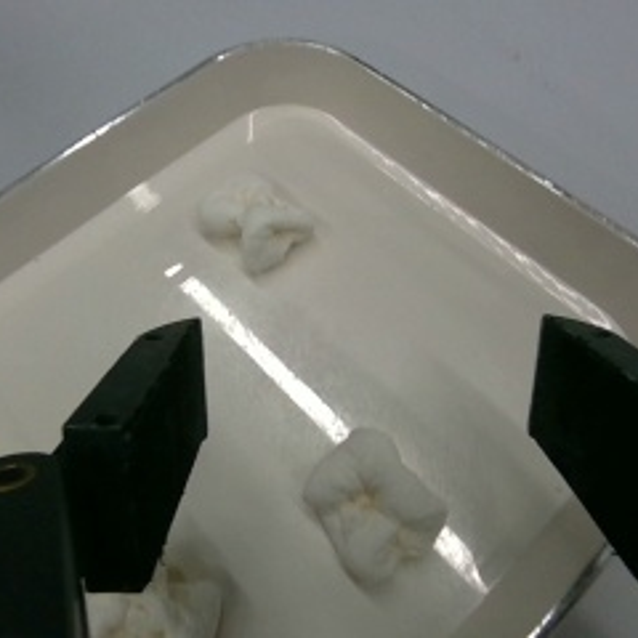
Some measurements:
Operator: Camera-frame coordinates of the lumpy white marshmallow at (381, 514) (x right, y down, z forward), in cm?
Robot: 1.1, 3.7, 10.8
